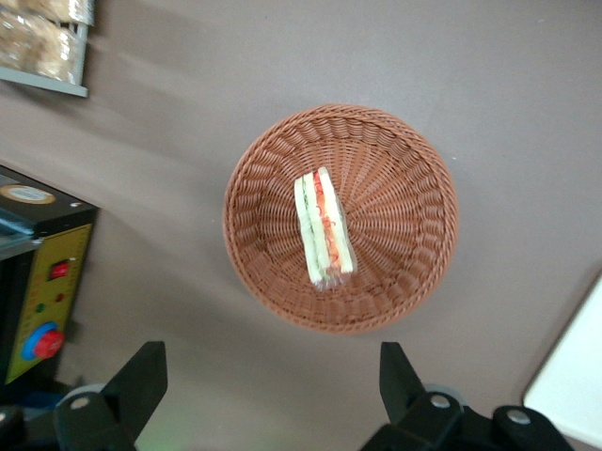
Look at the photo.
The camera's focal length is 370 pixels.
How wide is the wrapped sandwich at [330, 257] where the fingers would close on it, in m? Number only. 0.052
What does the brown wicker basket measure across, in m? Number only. 0.287
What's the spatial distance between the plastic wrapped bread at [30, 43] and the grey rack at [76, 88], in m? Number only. 0.065
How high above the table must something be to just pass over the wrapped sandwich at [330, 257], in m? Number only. 0.127
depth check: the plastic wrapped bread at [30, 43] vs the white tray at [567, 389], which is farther white tray
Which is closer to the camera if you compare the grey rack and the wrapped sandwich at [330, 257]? wrapped sandwich
